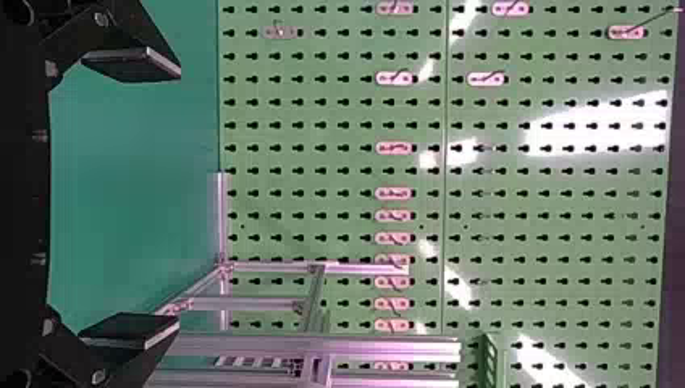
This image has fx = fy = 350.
point column 383, row 144 depth estimate: 80 cm.
point column 493, row 207 observed depth: 81 cm.
depth to point column 563, row 251: 81 cm.
line length point column 238, row 286 to point column 433, row 199: 50 cm.
point column 238, row 286 depth (from camera): 83 cm.
point column 262, row 199 depth estimate: 81 cm.
camera-to-point column 296, row 62 distance: 79 cm.
depth at point column 433, row 199: 81 cm.
